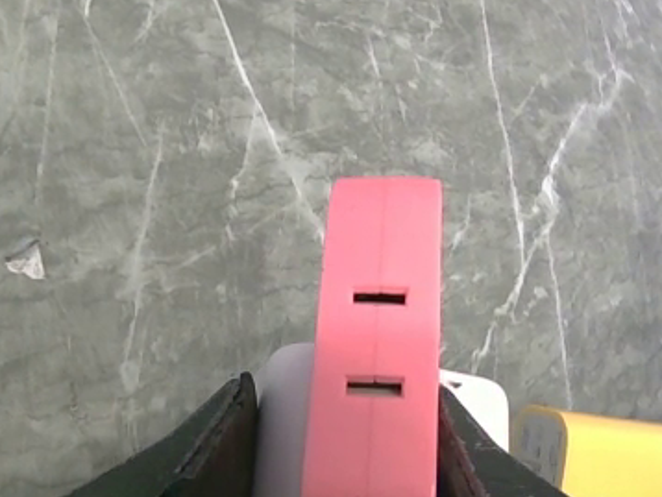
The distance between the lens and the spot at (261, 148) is 0.232 m.
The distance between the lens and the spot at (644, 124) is 0.421 m.
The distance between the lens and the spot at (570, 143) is 0.358 m.
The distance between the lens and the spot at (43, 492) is 0.158 m.
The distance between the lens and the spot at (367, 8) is 0.291 m.
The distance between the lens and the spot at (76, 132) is 0.195 m.
